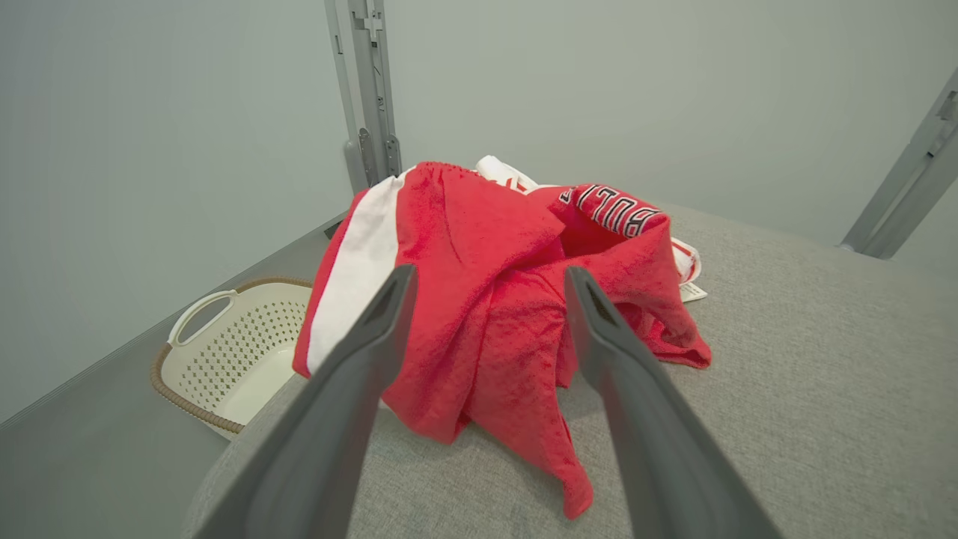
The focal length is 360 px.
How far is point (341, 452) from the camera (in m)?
0.062
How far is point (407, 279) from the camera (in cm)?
9.7
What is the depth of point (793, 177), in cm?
58.8
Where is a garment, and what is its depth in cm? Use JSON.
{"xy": [486, 300], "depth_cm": 15.7}
